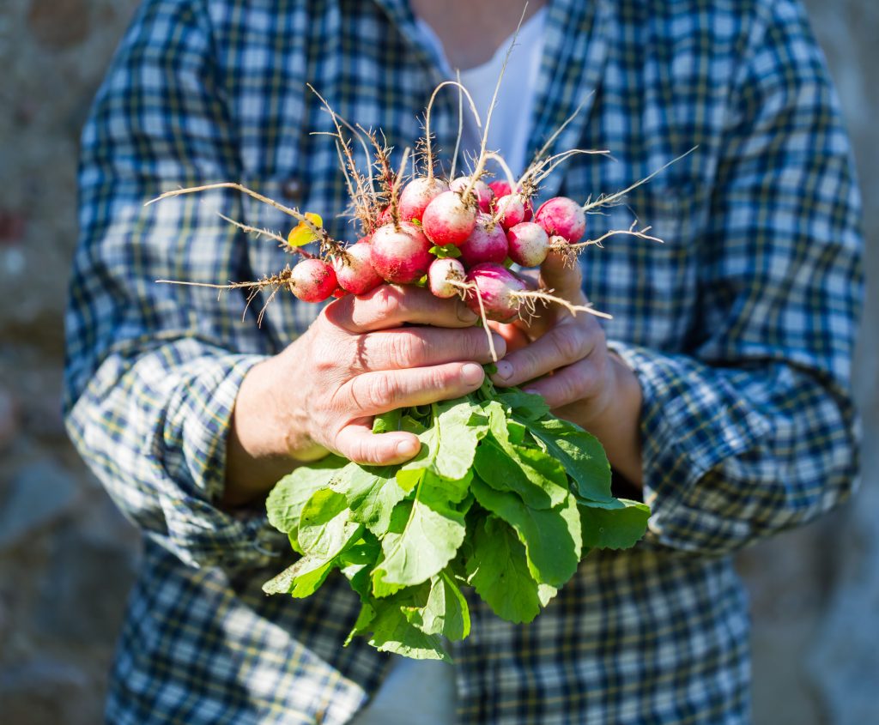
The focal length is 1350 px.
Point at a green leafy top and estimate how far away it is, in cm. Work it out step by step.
Pixel: (453, 518)
Edge pixels: (263, 587), (609, 479)
Size in the image = √((609 - 263)² + (587 - 479)²) = 362 px
Physical size ≈ 19.9 cm
Depth = focal length × physical size / size in the image = 1350 × 19.9 / 362 = 74.2 cm
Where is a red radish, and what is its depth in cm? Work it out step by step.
Pixel: (401, 252)
Edge pixels: (378, 226), (421, 277)
Size in the image = √((421 - 378)² + (277 - 226)²) = 67 px
Physical size ≈ 3.5 cm
Depth = focal length × physical size / size in the image = 1350 × 3.5 / 67 = 70.5 cm
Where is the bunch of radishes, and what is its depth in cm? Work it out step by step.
Pixel: (434, 228)
Edge pixels: (148, 202), (645, 228)
Size in the image = √((645 - 148)² + (228 - 202)²) = 498 px
Physical size ≈ 27.3 cm
Depth = focal length × physical size / size in the image = 1350 × 27.3 / 498 = 74.0 cm
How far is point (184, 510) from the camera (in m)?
0.86
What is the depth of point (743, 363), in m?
0.94
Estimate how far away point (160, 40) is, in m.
0.94
